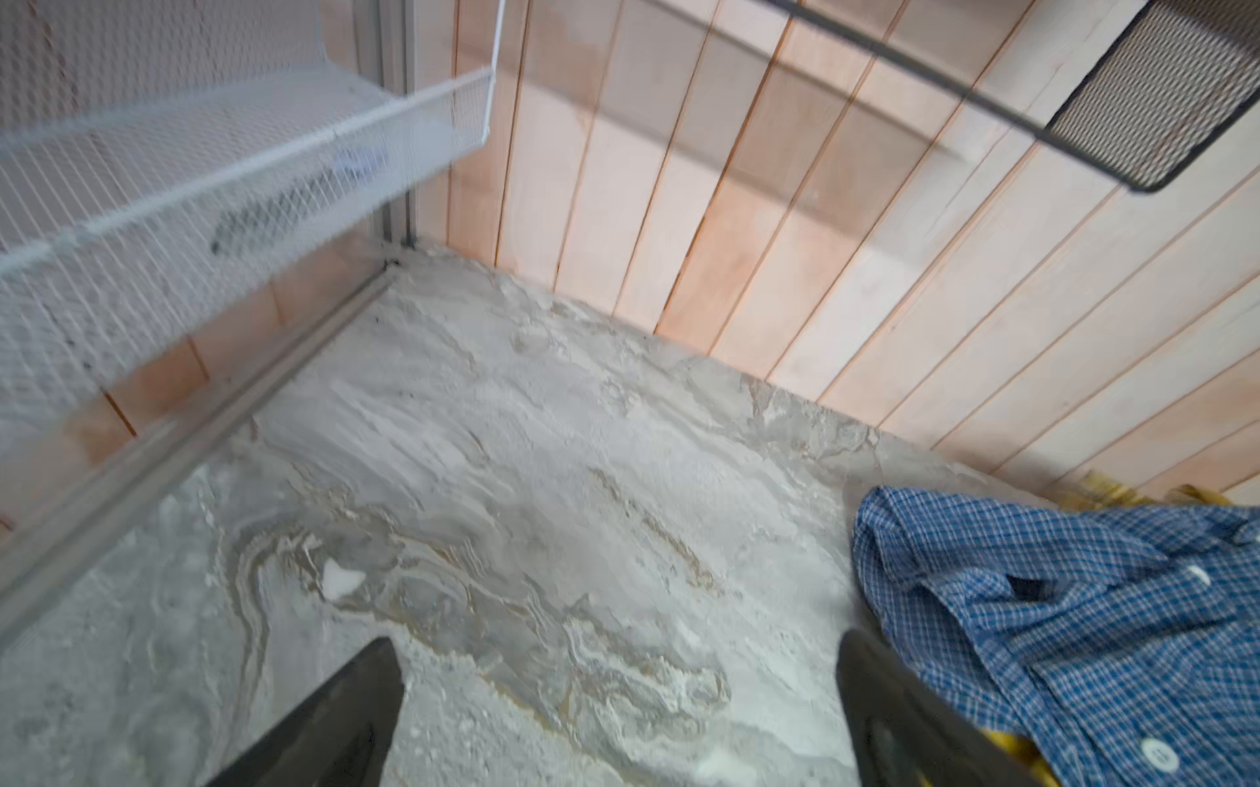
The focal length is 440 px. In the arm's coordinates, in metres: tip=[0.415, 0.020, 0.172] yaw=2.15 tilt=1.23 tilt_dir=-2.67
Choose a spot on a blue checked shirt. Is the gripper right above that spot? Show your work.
Blue checked shirt: pixel (1063, 614)
Going straight down, the gripper lands at: (511, 764)
Offset right in the picture ~ 0.317 m
Offset up in the picture ~ 0.066 m
Picture right, in the arm's axes = (cos(yaw), sin(yaw)) = (cos(2.15), sin(2.15)) = (-0.547, 0.837)
Picture up, in the arm's axes = (-sin(yaw), cos(yaw)) = (-0.837, -0.547)
Move = offset right * picture right + offset up * picture up = 0.317 * (-0.547, 0.837) + 0.066 * (-0.837, -0.547) = (-0.229, 0.229) m
Goal = tip + move = (0.415, 0.020) + (-0.229, 0.229) = (0.186, 0.249) m
Length of the move = sqrt((-0.229)**2 + 0.229**2) = 0.324 m
Lined up (within 0.02 m)? 0.324 >= 0.02, so no
